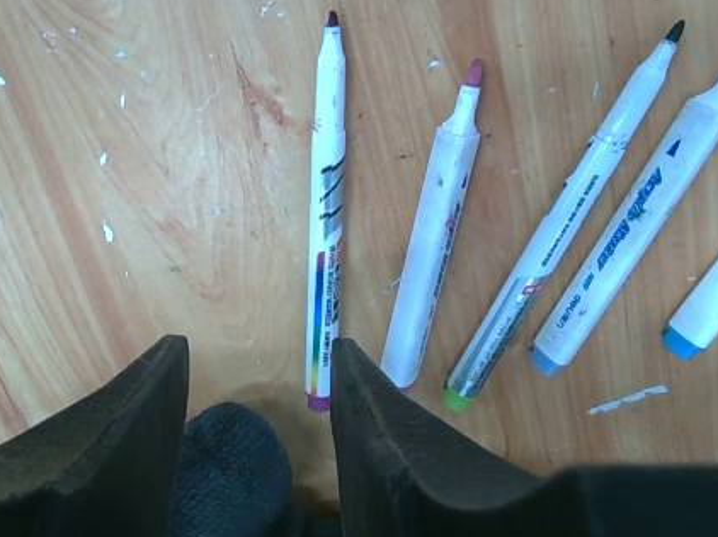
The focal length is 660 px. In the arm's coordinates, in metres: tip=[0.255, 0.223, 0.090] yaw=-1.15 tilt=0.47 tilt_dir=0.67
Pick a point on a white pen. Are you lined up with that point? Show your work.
White pen: at (705, 118)
Spot straight below the gripper: (295, 235)
Gap right in the image ≈ 0.113 m
Gap up in the image ≈ 0.044 m
Image right, in the arm's axes = (cos(yaw), sin(yaw)) = (cos(-1.15), sin(-1.15)) = (0.408, -0.913)
Image up, in the arm's axes = (-sin(yaw), cos(yaw)) = (0.913, 0.408)
Move = gap right × image right + gap up × image up = 0.113 × (0.408, -0.913) + 0.044 × (0.913, 0.408) = (0.086, -0.085) m
Target = tip + move = (0.255, 0.223) + (0.086, -0.085) = (0.341, 0.138) m
Length of the move = √(0.086² + (-0.085)²) = 0.121 m
Lined up (within 0.02 m)? 0.121 ≥ 0.02, so no
